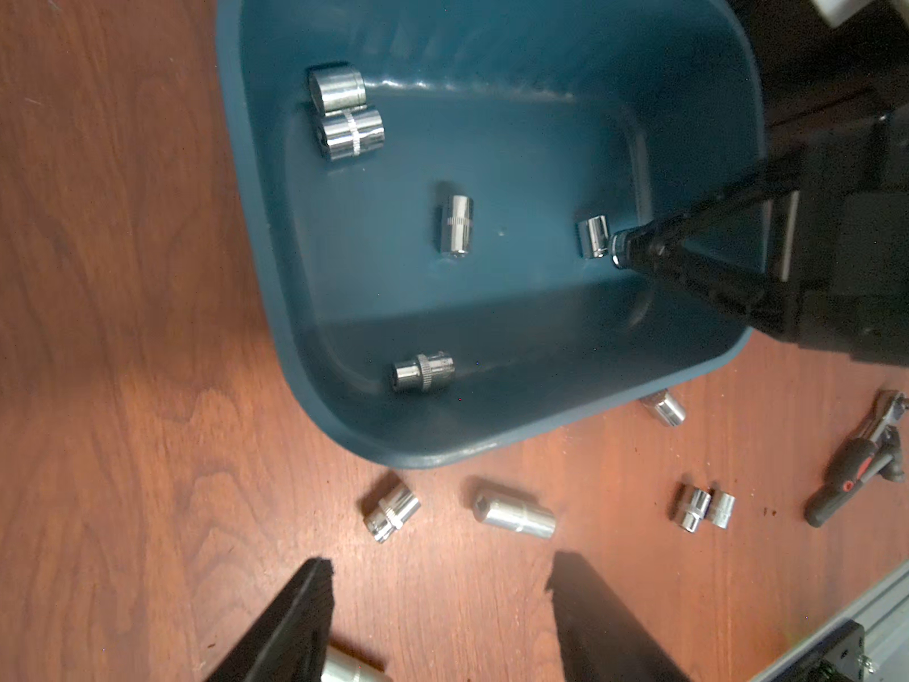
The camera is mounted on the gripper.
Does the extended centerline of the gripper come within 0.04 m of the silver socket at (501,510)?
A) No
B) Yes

A

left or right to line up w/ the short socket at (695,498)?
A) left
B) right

B

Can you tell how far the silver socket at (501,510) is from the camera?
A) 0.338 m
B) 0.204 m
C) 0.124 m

B

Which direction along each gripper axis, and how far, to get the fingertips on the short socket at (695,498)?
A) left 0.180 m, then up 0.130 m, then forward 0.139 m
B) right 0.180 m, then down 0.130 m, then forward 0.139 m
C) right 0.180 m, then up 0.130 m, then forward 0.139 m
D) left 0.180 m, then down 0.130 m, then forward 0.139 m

B

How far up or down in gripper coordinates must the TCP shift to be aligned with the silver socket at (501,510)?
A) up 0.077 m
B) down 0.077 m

B

